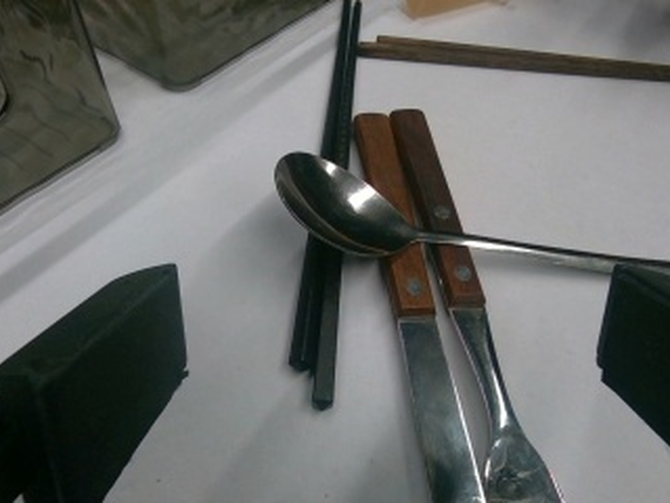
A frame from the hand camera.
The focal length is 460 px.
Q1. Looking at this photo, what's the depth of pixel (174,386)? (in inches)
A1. 3.4 inches.

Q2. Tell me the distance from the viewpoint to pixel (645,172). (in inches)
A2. 8.2 inches.

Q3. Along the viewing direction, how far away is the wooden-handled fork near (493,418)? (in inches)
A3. 5.2 inches.

